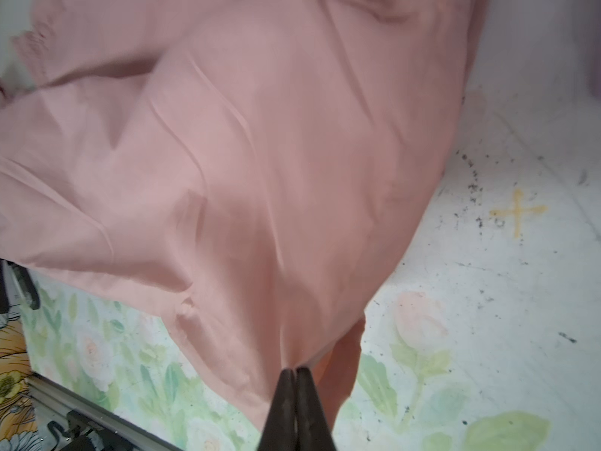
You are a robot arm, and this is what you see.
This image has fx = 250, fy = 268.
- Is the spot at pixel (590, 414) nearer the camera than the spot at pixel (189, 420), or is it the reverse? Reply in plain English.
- From the camera's viewpoint, the closer of the spot at pixel (590, 414) and the spot at pixel (189, 420) is the spot at pixel (590, 414).
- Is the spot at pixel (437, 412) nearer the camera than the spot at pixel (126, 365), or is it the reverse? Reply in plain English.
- From the camera's viewpoint, the closer of the spot at pixel (437, 412) and the spot at pixel (126, 365) is the spot at pixel (437, 412).
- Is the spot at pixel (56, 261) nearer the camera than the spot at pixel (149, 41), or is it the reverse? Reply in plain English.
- From the camera's viewpoint, the closer of the spot at pixel (56, 261) and the spot at pixel (149, 41) is the spot at pixel (149, 41).
